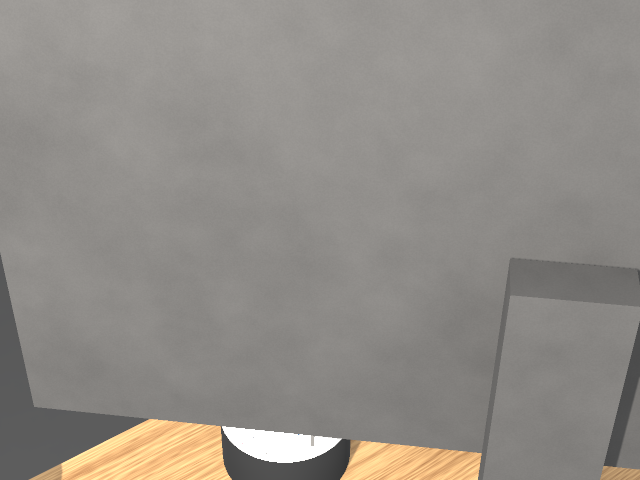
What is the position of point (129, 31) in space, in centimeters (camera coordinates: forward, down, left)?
(44.0, -8.4, 7.6)

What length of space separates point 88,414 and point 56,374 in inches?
42.07

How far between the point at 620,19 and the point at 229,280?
0.212 metres

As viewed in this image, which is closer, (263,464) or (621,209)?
(621,209)

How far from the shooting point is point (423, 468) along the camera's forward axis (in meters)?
0.749

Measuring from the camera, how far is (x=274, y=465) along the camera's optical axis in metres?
0.703

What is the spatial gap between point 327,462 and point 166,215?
0.280m

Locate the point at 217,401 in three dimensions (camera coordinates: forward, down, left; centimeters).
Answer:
(56.6, 8.3, 5.3)

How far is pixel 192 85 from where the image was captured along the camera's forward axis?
452 millimetres

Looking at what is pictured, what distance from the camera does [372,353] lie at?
1.741ft

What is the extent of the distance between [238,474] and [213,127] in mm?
333

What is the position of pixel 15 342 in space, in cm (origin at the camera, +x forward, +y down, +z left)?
(172.1, 16.1, 47.8)

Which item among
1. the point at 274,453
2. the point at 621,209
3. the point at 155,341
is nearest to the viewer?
the point at 621,209

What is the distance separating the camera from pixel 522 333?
475 mm

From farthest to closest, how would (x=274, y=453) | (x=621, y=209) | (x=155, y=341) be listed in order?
(x=274, y=453)
(x=155, y=341)
(x=621, y=209)

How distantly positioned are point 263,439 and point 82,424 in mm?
959

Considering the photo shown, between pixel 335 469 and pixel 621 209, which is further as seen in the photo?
pixel 335 469

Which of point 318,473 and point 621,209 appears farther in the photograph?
point 318,473

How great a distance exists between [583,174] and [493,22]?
0.079 meters

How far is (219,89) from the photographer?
451 millimetres

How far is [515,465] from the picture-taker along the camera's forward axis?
0.527 metres

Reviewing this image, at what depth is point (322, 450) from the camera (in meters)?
0.704

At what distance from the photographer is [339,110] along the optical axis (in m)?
0.450
